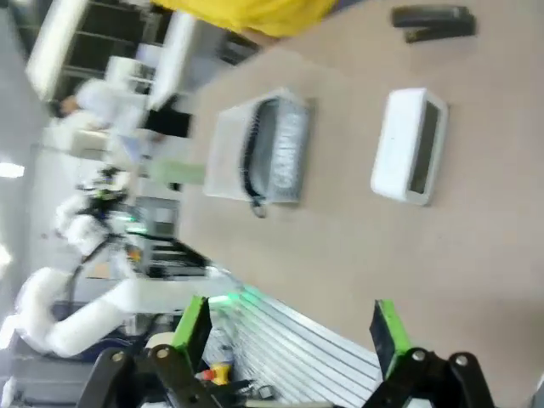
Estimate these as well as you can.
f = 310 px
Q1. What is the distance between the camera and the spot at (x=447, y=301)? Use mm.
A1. 329

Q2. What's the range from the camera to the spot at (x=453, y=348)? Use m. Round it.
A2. 0.31

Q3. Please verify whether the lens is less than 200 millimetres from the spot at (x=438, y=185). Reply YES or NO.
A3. NO

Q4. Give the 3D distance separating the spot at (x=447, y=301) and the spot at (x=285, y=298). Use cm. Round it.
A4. 33

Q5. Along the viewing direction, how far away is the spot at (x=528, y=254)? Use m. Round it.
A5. 0.25

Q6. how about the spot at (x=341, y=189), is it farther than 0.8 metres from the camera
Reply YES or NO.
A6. NO

